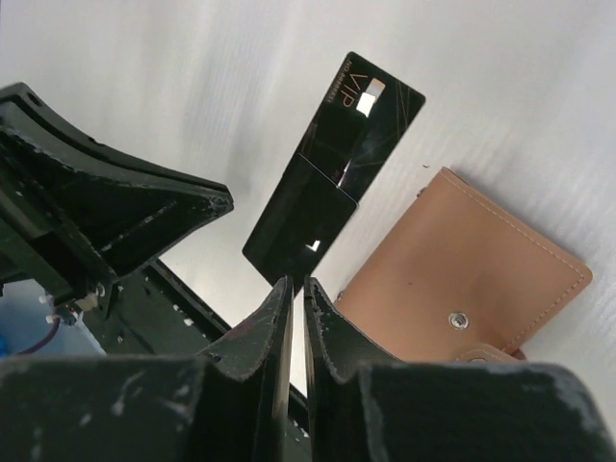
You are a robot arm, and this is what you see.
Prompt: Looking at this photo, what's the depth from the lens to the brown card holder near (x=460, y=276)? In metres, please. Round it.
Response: 0.17 metres

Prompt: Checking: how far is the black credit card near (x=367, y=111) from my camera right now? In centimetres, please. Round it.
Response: 20 centimetres

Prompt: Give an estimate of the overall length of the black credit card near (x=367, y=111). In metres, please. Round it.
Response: 0.15 metres

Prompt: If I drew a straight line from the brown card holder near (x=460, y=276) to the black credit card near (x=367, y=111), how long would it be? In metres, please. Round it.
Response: 0.10 metres

